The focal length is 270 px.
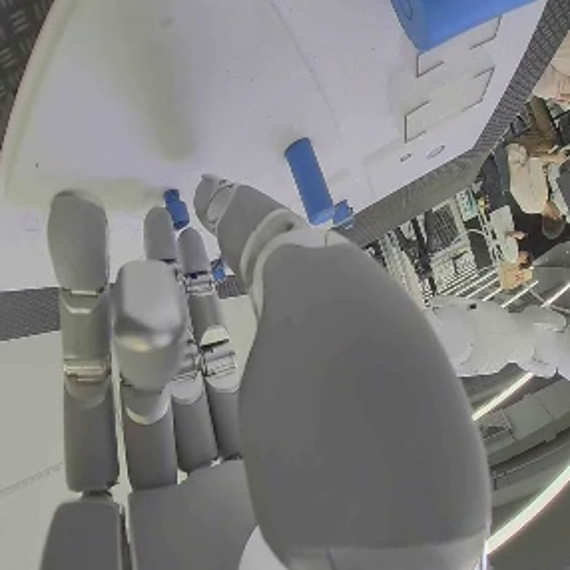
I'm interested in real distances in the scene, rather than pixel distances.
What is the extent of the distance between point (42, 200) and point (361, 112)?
184mm

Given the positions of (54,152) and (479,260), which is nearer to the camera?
(54,152)

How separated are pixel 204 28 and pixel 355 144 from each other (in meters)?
0.143

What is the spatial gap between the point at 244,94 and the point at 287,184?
3.87 inches

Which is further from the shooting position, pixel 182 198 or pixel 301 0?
pixel 182 198

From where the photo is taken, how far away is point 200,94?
9.7 cm

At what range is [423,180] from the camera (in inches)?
15.39

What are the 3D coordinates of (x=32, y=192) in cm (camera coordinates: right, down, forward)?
(-11.4, -3.6, 8.6)

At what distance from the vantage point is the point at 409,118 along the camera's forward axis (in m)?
0.152

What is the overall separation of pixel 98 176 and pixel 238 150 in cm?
7.5

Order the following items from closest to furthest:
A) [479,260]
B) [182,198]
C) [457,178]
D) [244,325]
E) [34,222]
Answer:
1. [34,222]
2. [182,198]
3. [457,178]
4. [244,325]
5. [479,260]

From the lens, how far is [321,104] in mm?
136

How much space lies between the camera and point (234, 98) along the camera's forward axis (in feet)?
0.352

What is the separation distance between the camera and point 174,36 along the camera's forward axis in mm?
70

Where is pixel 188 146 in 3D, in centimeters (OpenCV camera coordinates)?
(-4.7, -5.5, 12.1)

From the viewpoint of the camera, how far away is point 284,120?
5.31 inches

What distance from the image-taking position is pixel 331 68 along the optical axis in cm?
11.3
